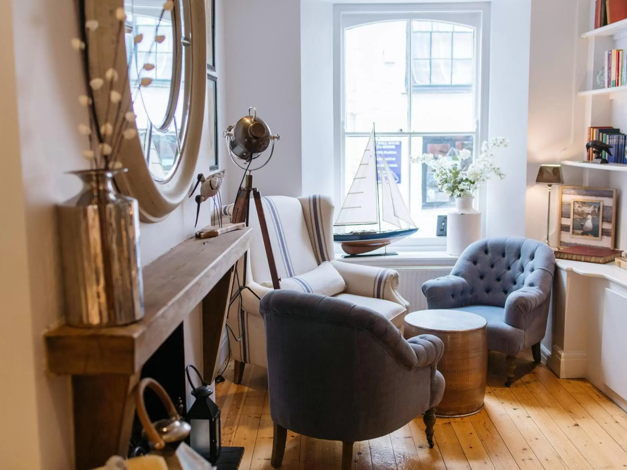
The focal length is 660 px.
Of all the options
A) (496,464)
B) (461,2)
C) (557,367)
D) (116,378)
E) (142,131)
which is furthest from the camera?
(461,2)

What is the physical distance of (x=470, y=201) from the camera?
4.82 metres

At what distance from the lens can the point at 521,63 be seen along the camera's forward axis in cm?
447

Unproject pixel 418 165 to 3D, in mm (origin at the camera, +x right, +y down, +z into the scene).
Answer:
(834, -555, 5214)

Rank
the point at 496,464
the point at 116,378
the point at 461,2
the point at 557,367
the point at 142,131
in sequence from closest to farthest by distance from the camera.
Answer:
the point at 116,378, the point at 142,131, the point at 496,464, the point at 557,367, the point at 461,2

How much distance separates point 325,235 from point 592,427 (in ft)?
6.55

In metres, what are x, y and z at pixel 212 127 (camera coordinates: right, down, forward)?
(-0.62, -0.66, 4.05)

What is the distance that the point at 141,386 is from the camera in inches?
52.3

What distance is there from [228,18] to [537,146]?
7.48ft

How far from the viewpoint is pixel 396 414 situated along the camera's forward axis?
8.98 ft

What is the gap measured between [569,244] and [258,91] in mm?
2357

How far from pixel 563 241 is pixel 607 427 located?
1417mm

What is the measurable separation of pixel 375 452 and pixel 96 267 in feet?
7.45

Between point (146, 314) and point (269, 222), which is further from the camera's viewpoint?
point (269, 222)

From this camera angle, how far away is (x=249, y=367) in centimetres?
440

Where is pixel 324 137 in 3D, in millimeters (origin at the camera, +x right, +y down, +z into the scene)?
(87, -745, 5015)

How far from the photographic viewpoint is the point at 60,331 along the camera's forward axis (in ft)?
4.00

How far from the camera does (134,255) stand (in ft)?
4.17

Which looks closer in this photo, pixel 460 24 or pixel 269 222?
pixel 269 222

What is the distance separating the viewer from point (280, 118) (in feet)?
15.1

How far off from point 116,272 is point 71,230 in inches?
4.4

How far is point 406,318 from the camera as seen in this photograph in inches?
143

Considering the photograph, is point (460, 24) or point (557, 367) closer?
point (557, 367)
